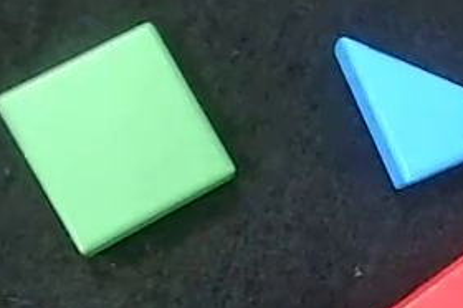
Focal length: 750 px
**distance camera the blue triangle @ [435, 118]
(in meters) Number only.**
0.159

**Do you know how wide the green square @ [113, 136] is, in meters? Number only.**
0.034

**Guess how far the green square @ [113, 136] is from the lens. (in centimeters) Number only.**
14.8

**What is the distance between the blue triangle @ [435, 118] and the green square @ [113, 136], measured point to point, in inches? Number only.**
2.6

